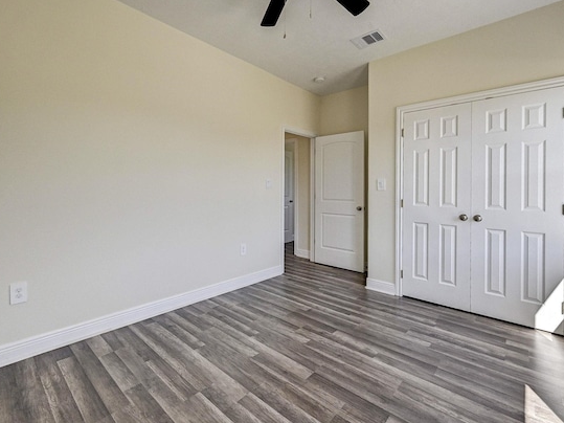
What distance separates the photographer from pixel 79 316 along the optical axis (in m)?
2.06

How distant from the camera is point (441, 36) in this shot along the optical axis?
2728mm

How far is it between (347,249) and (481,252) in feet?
5.49

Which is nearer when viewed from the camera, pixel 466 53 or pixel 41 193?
pixel 41 193

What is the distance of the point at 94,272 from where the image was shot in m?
2.14

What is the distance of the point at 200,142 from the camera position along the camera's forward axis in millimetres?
2821

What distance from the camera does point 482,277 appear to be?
2.64m

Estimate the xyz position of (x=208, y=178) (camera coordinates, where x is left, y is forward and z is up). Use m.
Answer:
(0.78, 2.92, 0.35)

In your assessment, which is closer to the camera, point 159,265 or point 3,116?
point 3,116

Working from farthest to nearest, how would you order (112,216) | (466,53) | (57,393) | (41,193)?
(466,53) > (112,216) > (41,193) > (57,393)

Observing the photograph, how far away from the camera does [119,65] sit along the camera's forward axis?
222cm

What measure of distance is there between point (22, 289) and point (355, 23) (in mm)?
3320

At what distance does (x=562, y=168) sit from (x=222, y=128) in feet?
9.80

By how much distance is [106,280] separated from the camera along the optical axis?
220 cm

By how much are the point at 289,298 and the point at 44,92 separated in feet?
8.87

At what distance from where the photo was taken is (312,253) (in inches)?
177

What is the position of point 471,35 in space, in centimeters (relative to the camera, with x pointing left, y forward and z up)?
(-171, 264, 160)

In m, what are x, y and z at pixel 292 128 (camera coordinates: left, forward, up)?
(-0.13, 3.93, 1.17)

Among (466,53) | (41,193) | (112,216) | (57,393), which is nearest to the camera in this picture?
(57,393)

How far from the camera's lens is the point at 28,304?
6.04 ft

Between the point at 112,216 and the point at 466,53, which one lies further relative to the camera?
the point at 466,53

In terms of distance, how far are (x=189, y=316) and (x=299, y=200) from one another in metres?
2.82

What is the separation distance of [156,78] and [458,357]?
128 inches
